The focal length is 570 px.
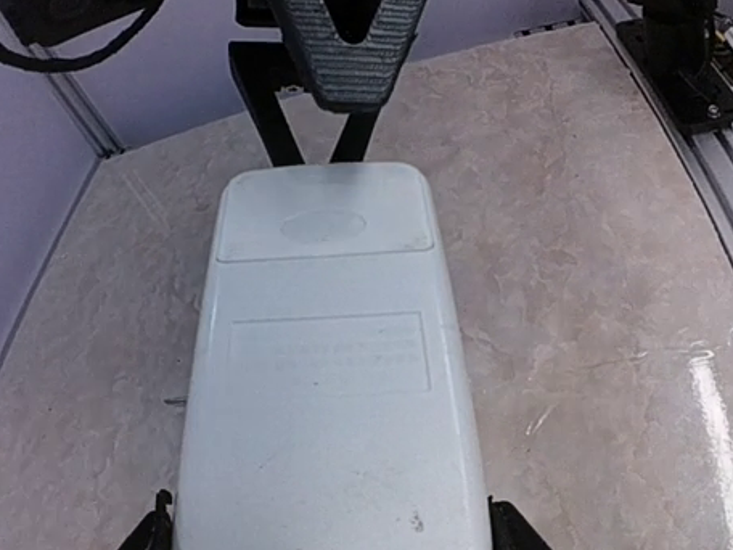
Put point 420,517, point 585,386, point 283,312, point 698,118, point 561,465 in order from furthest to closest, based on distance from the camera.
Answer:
1. point 698,118
2. point 585,386
3. point 561,465
4. point 283,312
5. point 420,517

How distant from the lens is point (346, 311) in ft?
0.356

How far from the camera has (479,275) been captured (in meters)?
0.416

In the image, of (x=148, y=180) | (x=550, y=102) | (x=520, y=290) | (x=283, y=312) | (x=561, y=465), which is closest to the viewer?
(x=283, y=312)

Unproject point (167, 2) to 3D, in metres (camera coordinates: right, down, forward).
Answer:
(-0.259, -0.362, 0.661)

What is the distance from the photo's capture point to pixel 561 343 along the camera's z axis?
357 millimetres

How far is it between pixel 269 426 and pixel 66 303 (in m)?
0.573

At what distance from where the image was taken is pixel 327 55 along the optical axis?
0.415 feet

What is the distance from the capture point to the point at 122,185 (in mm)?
694

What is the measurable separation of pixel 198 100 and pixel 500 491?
681 millimetres

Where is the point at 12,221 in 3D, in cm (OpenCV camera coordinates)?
(-45.6, -6.7, 63.1)

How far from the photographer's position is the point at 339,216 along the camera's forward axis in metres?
0.128

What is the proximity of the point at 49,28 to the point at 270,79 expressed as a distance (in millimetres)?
79

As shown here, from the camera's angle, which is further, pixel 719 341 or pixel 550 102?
pixel 550 102

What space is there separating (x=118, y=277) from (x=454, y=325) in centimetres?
53.9

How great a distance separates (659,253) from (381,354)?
342 millimetres

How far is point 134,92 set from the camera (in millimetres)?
770

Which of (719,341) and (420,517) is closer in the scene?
(420,517)

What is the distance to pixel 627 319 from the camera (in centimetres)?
35.1

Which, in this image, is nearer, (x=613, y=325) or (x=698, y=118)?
(x=613, y=325)

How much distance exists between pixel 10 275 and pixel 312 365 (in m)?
0.675

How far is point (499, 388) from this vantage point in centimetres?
35.4

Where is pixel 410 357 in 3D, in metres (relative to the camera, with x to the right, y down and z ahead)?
(0.008, 0.015, 0.101)
